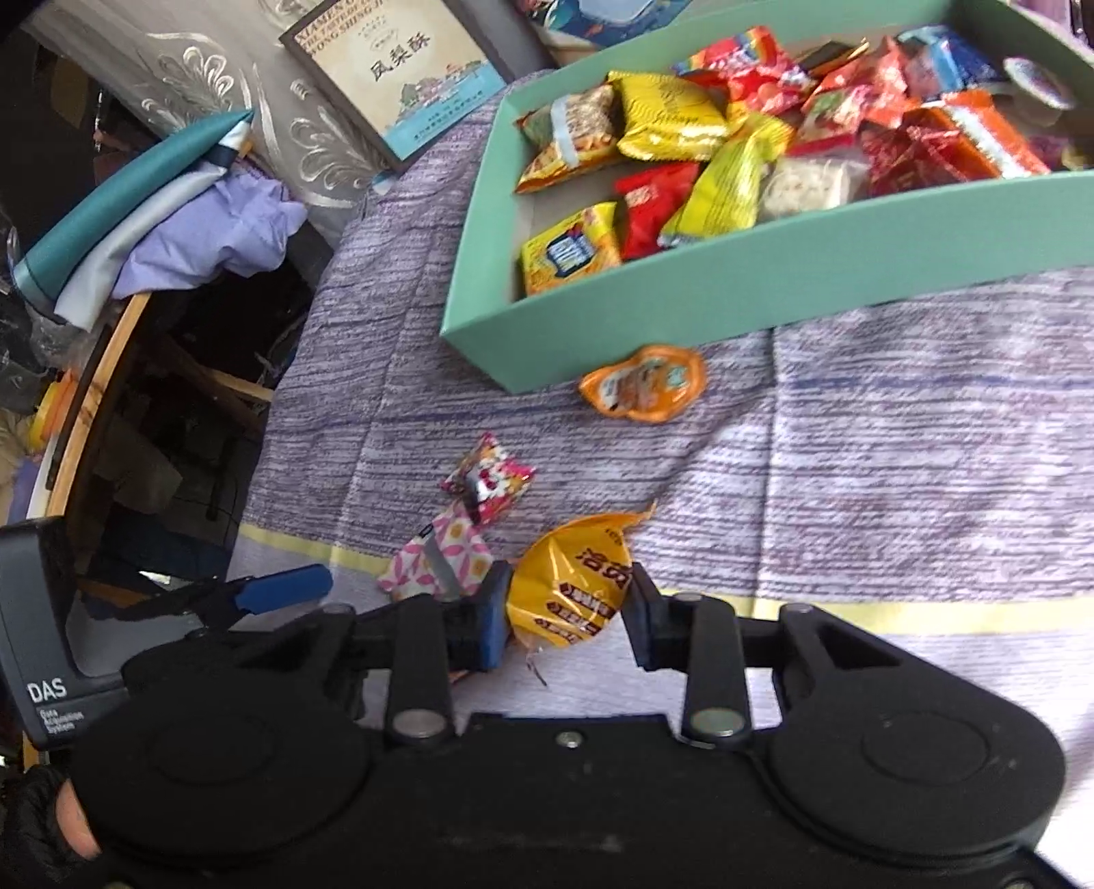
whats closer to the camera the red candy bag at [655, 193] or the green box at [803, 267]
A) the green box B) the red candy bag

A

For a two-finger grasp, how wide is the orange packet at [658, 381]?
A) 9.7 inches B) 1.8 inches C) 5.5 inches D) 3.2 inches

B

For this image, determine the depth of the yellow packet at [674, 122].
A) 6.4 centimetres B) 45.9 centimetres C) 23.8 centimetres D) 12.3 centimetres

C

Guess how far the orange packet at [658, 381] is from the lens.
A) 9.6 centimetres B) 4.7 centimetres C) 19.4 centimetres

C

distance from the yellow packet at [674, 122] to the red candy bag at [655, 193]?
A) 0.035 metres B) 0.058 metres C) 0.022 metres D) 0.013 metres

B

